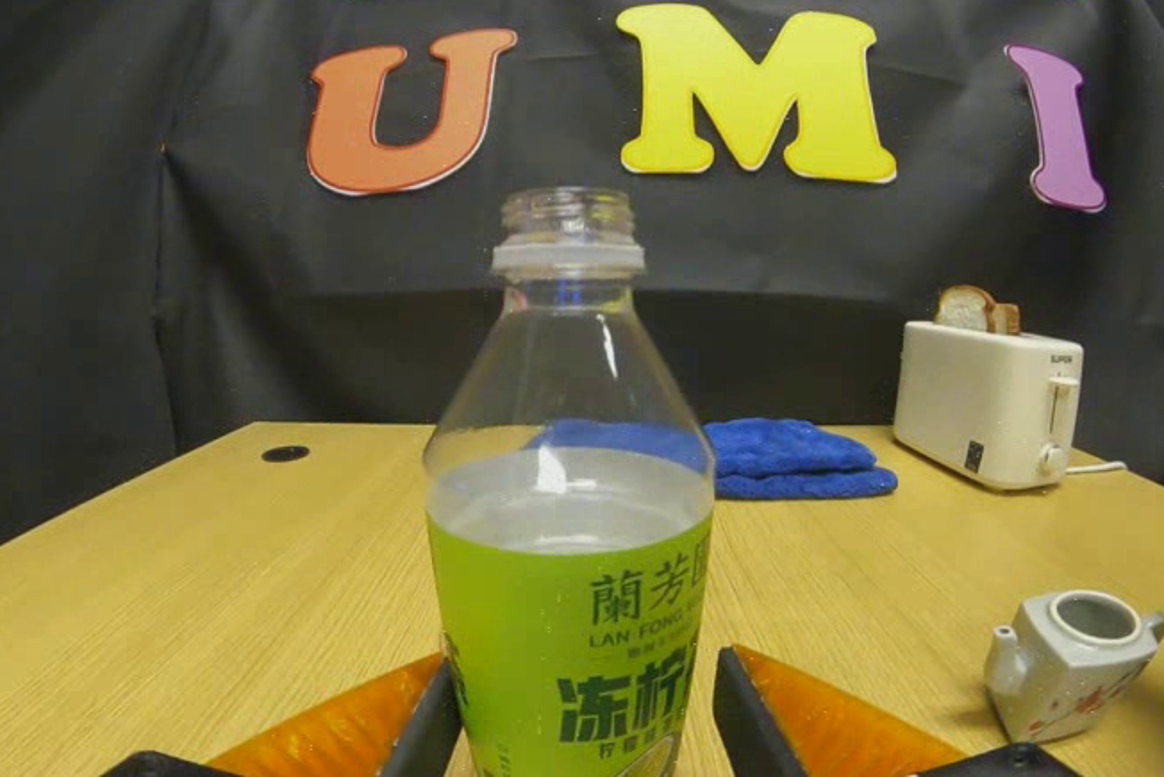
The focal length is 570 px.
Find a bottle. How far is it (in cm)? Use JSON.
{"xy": [563, 452], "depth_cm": 10.3}
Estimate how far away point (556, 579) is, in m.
0.10
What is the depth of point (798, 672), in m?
0.12
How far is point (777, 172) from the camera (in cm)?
55.8
